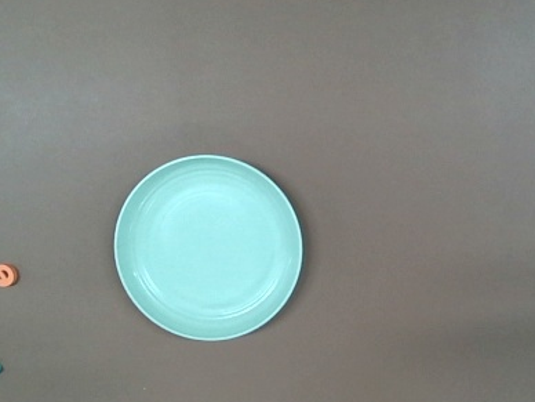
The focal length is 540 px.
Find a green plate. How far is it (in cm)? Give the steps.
Position in the image: (208, 238)
Edge pixels: (115, 247), (301, 247)
Size in pixels = 301 - 115 = 186 px
True size ≈ 19.7 cm
Depth = focal length * true size / size in pixels = 540 * 19.7 / 186 = 57.2 cm
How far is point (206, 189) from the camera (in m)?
0.570
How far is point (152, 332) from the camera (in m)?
0.605
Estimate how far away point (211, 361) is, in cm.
60.9
